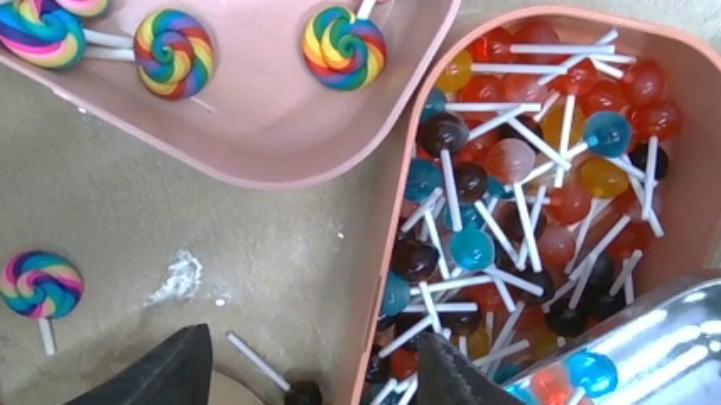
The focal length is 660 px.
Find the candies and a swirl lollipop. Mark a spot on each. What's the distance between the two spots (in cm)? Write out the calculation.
Candies: pixel (524, 178), depth ≈ 20.3 cm
Swirl lollipop: pixel (39, 284), depth ≈ 22.2 cm
Difference in the image plane ≈ 16.3 cm
Depth difference = 22.2 - 20.3 = 1.9 cm
Distance = √(difference in the image plane² + depth difference²) = √(16.3² + 1.9²) = 16.4 cm
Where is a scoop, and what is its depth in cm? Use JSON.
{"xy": [710, 382], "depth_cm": 17.7}
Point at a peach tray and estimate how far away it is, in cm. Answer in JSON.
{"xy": [718, 95], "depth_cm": 18.9}
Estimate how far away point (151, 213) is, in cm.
22.4
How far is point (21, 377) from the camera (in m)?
0.238
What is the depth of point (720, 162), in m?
0.196
